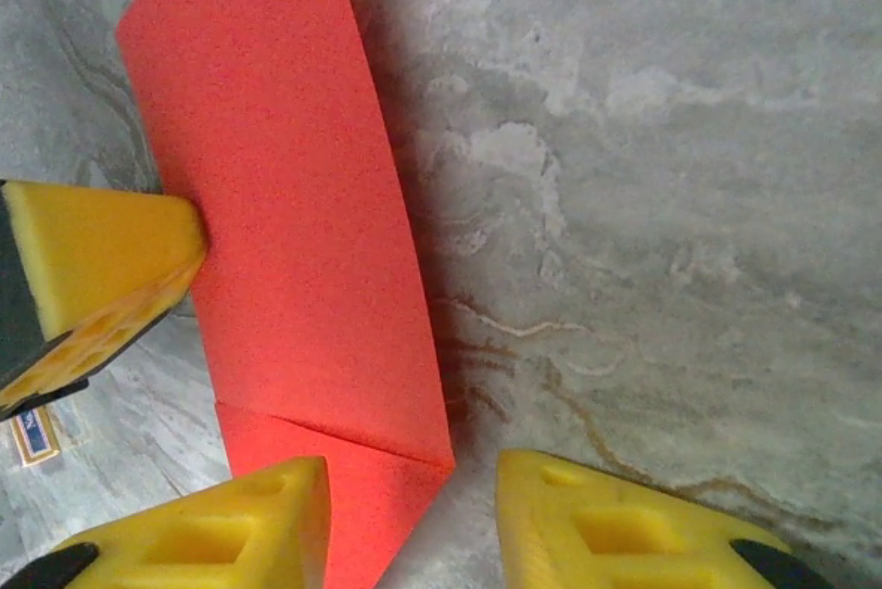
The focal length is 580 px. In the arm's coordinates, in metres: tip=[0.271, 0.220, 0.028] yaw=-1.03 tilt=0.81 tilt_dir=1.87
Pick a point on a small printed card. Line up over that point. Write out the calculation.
Small printed card: at (37, 430)
Where the gripper would land: (453, 455)
Error right in the picture ≈ -0.318 m
Error up in the picture ≈ -0.126 m, ignoring height (the point only appears above the landing spot because of the viewpoint)
Picture right, in the arm's axes = (cos(yaw), sin(yaw)) = (cos(-1.03), sin(-1.03)) = (0.515, -0.857)
Picture up, in the arm's axes = (-sin(yaw), cos(yaw)) = (0.857, 0.515)
Move = error right × picture right + error up × picture up = -0.318 × (0.515, -0.857) + (-0.126) × (0.857, 0.515) = (-0.272, 0.208) m
Goal = tip + move = (0.271, 0.220) + (-0.272, 0.208) = (-0.001, 0.428) m
Distance to move = √((-0.272)² + 0.208²) = 0.342 m
Lined up before the move (within 0.02 m)? 0.342 ≥ 0.02, so no
